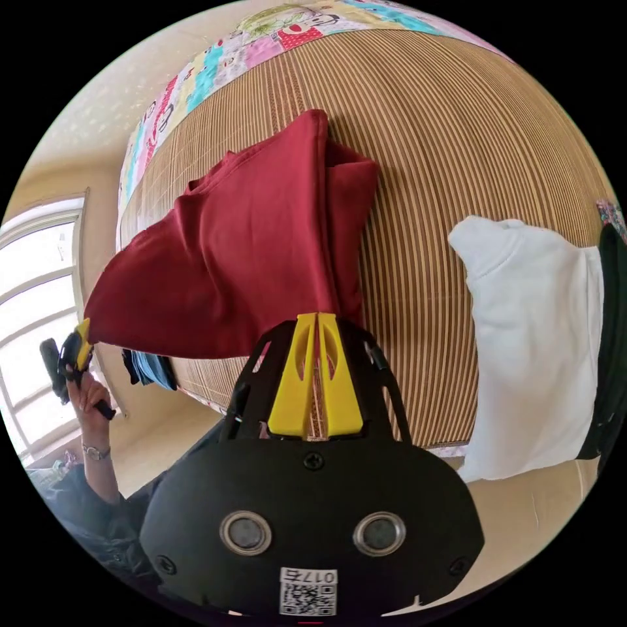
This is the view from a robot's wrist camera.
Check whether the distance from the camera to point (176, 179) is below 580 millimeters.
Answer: yes
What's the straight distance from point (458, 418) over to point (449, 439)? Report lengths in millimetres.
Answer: Somewhere around 39 millimeters.
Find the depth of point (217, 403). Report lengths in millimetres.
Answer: Looks like 391 millimeters.
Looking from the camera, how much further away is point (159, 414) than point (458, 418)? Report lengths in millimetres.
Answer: Just about 1096 millimeters.
